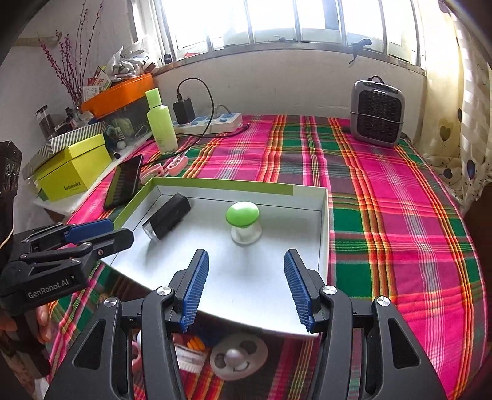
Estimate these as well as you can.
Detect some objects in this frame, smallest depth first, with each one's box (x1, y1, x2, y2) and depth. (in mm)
white panda-shaped object: [210, 333, 268, 381]; 101 mm
black cylindrical object: [142, 193, 191, 241]; 210 mm
gray portable heater: [351, 77, 405, 147]; 264 mm
black smartphone: [103, 155, 143, 211]; 313 mm
green plastic bottle: [146, 88, 178, 154]; 344 mm
orange storage box lid: [81, 73, 156, 119]; 403 mm
white power strip: [173, 113, 242, 135]; 411 mm
black power adapter: [173, 94, 196, 124]; 438 mm

